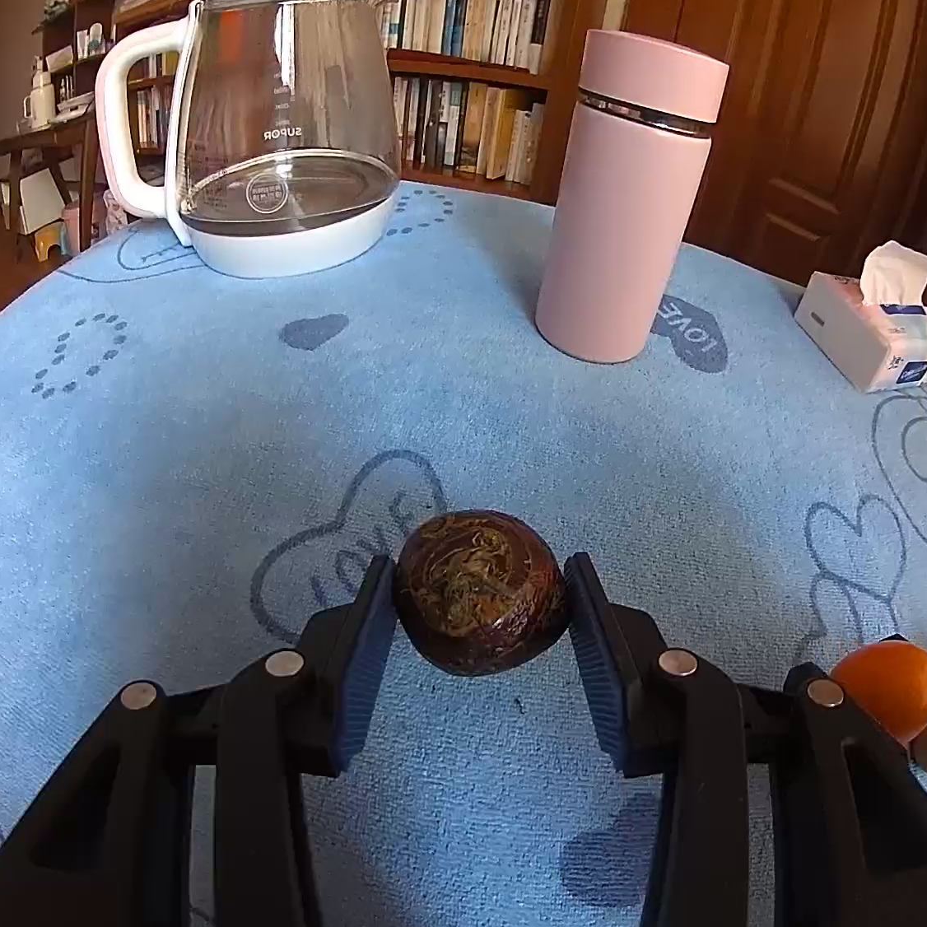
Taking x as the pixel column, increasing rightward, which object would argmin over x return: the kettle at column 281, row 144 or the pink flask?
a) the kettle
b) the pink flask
a
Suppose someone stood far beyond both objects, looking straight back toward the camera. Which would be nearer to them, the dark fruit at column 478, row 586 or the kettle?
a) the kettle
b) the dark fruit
a
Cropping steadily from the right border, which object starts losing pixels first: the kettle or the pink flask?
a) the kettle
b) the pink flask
b
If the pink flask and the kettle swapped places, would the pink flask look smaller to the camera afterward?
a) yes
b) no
a
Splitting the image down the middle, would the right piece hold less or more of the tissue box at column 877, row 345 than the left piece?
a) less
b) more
b
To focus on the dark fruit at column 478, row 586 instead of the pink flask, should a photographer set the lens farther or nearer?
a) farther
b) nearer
b
